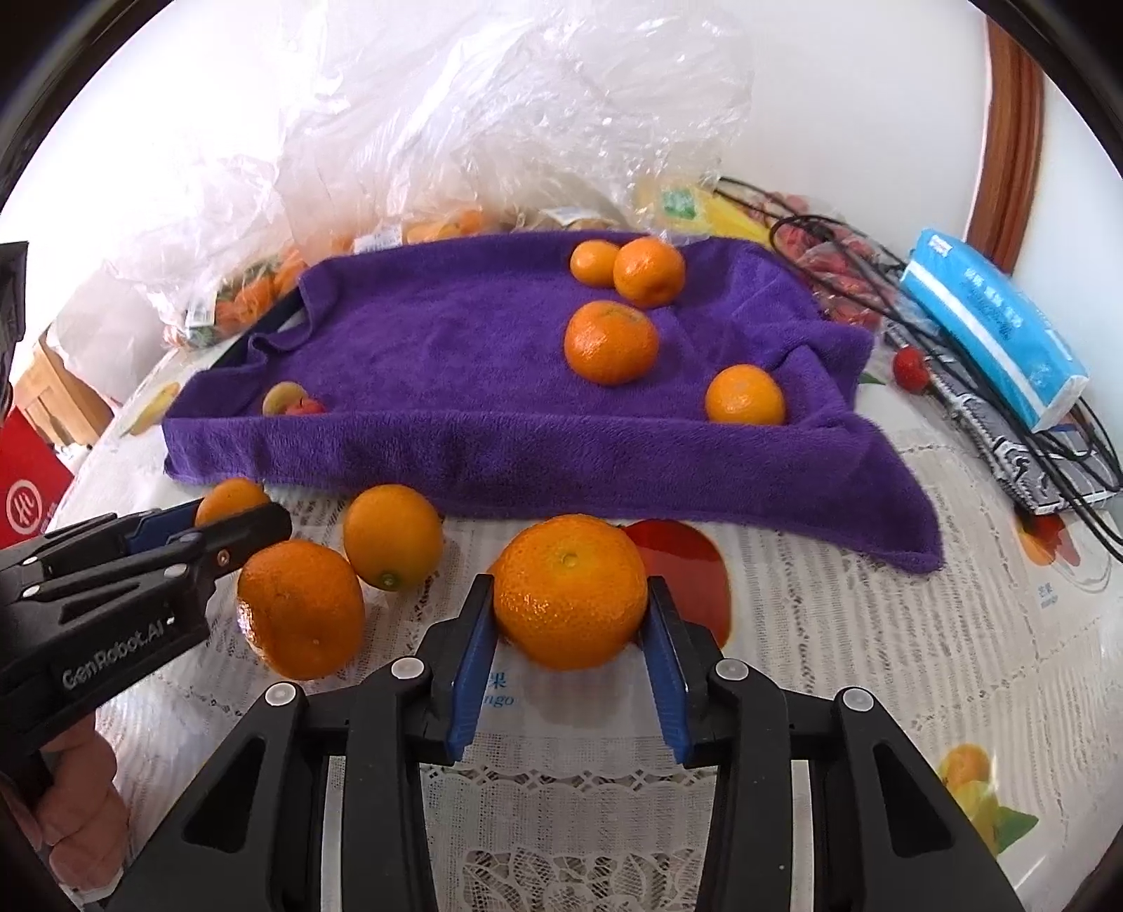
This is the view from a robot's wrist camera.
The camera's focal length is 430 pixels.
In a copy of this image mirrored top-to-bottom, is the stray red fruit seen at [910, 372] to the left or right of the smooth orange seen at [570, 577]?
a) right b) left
a
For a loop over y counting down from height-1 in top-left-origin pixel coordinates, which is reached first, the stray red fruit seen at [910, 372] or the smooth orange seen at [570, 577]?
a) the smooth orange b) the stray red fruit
a
